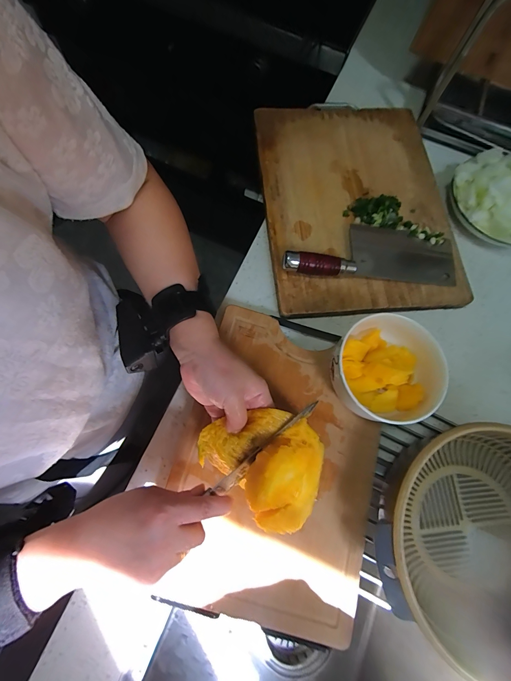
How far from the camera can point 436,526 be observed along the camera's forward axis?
1.133 feet

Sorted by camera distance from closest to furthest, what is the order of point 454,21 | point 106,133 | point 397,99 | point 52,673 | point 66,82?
point 66,82 → point 106,133 → point 52,673 → point 454,21 → point 397,99

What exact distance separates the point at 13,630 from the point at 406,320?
0.44 m

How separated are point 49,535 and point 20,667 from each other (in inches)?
19.30

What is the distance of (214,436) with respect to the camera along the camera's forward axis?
0.27m

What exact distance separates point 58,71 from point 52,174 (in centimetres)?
6.0

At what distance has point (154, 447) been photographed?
372 millimetres

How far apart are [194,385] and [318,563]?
25.0 centimetres

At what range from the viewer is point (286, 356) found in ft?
1.28

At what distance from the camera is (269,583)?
0.32 metres

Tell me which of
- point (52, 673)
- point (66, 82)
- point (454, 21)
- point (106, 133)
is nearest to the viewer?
point (66, 82)

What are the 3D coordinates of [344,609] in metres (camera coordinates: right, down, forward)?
(0.097, 0.293, 0.317)

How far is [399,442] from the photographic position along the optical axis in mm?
392

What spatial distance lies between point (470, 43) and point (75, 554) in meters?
0.86

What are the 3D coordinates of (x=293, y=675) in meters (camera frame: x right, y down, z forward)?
(0.065, 0.570, 0.493)

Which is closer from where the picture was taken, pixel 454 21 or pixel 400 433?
pixel 400 433

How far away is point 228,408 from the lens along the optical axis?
260mm

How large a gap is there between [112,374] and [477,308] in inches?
21.68

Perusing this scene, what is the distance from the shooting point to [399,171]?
0.50 m

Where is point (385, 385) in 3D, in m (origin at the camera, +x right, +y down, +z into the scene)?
(0.157, 0.055, 0.350)

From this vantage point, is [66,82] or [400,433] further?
[400,433]

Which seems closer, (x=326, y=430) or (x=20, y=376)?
(x=20, y=376)

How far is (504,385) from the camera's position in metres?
0.43
